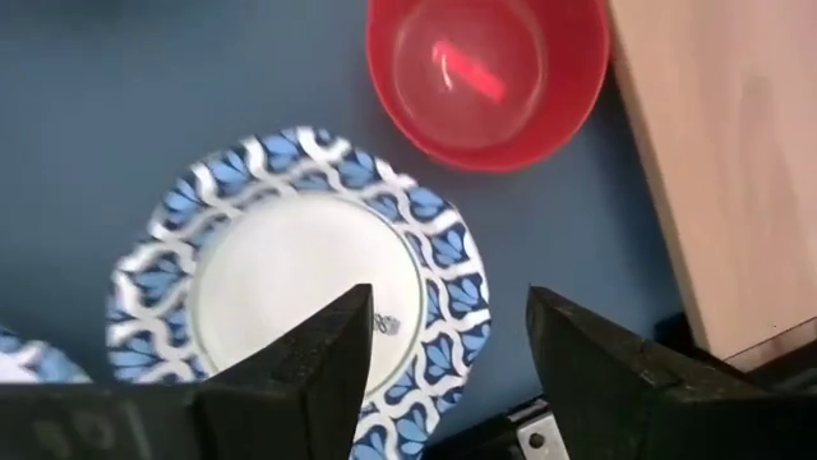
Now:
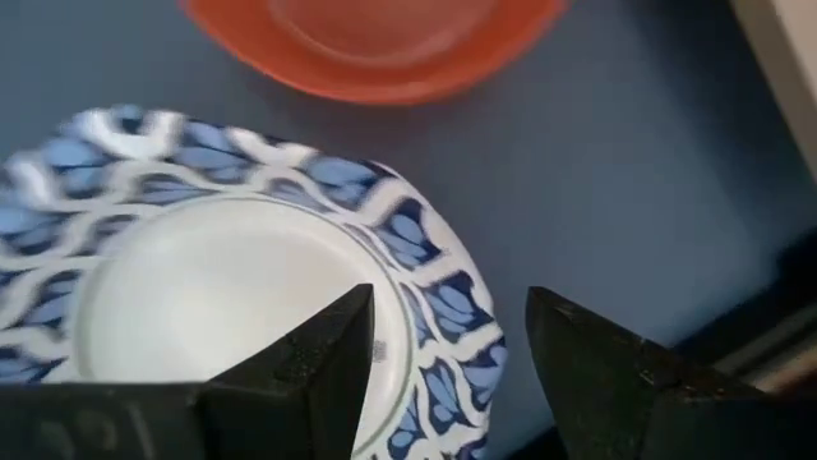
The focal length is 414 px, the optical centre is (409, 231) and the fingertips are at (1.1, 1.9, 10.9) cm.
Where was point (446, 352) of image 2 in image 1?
[450, 327]
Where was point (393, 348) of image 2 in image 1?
[405, 326]
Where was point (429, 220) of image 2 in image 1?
[466, 239]
